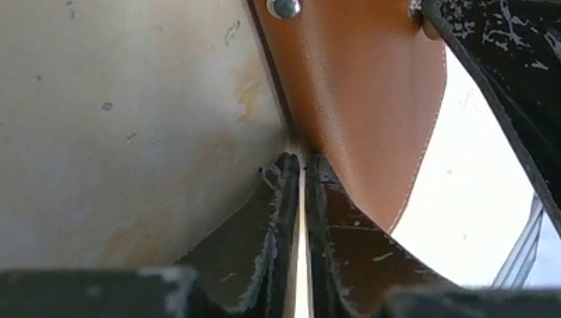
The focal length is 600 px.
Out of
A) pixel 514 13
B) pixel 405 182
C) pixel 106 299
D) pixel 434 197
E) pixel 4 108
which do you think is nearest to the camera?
pixel 106 299

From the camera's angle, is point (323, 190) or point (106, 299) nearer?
point (106, 299)

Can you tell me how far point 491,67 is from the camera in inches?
5.92

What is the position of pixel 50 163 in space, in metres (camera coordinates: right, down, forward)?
(-0.035, 0.001, 0.093)

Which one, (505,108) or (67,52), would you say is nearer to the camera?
(67,52)

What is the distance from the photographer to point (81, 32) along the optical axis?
3.58 inches

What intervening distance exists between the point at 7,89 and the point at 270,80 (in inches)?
2.63

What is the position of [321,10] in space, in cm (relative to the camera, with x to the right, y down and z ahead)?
(0.9, -3.1, 12.4)

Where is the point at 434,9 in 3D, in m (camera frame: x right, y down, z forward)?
(0.042, -0.041, 0.158)

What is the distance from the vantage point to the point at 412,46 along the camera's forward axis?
0.177 meters

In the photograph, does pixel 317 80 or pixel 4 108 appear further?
pixel 317 80

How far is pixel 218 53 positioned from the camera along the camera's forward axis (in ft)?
0.395

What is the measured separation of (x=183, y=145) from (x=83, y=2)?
0.121 feet

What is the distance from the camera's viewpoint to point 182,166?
0.120 metres

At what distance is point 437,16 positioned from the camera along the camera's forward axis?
15.9 cm

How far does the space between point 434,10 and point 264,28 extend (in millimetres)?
57

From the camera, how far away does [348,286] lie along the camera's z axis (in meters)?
0.073

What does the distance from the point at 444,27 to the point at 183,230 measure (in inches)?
3.42

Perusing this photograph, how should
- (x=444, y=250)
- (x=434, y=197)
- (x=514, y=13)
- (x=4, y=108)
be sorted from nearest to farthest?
1. (x=4, y=108)
2. (x=514, y=13)
3. (x=434, y=197)
4. (x=444, y=250)

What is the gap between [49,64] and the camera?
88mm

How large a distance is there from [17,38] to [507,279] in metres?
0.549

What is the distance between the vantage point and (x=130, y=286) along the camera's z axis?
3.5 centimetres
